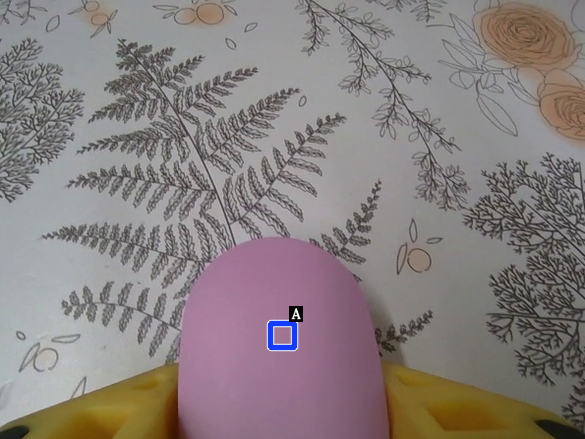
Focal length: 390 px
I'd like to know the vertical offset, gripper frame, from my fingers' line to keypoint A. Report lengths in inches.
Up: 0.9 inches.

